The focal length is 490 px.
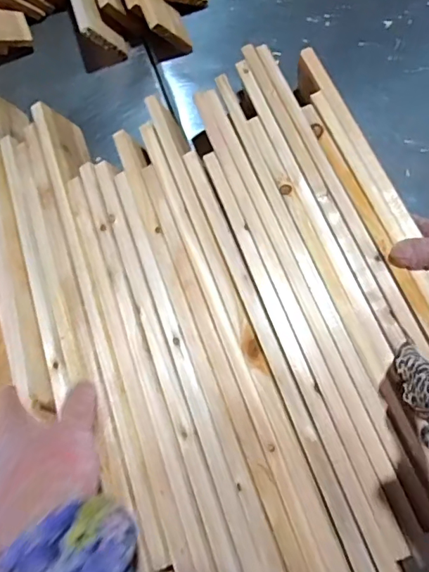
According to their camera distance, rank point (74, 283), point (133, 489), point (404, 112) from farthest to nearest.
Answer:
1. point (404, 112)
2. point (74, 283)
3. point (133, 489)

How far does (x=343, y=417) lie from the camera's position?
1.484 feet

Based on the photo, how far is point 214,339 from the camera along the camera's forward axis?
47.4cm

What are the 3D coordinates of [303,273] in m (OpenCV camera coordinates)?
(0.088, -0.014, 0.491)

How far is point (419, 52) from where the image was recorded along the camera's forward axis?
0.668 metres

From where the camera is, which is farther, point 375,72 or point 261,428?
point 375,72

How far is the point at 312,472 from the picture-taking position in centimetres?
44.3

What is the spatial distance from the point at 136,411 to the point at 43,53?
21.11 inches

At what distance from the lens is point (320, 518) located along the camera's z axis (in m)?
0.435

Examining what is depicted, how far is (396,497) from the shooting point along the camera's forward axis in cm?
43.5

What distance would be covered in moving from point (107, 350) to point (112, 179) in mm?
186

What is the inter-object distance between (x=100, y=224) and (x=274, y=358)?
0.225m

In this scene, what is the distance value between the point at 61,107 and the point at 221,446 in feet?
1.634

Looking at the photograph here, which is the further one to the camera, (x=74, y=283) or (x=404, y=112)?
(x=404, y=112)

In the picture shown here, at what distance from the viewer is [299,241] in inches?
19.79

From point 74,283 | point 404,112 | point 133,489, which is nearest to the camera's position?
point 133,489

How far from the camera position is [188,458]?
0.451 m

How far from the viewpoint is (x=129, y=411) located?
461 millimetres

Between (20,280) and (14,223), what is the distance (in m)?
0.066

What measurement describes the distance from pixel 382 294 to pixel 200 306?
176 millimetres

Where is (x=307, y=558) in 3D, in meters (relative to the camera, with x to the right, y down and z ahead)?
(0.074, 0.215, 0.428)

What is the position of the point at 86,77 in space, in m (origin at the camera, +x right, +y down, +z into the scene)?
(-0.186, -0.301, 0.676)
